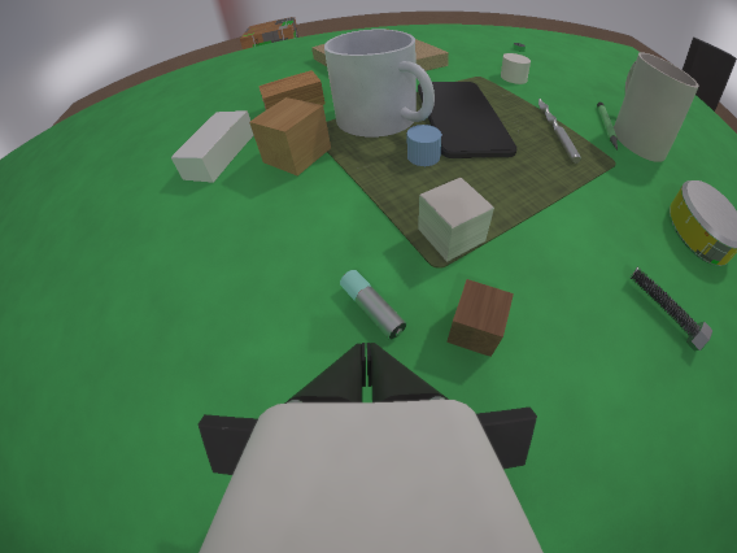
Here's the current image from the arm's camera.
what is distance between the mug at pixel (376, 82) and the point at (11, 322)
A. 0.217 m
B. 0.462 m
B. 0.462 m
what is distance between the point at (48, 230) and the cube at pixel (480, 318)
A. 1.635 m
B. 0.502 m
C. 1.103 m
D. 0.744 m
B. 0.502 m
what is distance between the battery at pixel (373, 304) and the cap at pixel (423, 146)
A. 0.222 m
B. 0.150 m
B. 0.150 m
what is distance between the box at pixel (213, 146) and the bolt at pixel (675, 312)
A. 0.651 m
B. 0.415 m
B. 0.415 m
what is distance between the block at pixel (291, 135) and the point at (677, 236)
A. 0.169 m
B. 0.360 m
B. 0.360 m
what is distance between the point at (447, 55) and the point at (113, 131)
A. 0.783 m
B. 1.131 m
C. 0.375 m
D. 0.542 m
D. 0.542 m
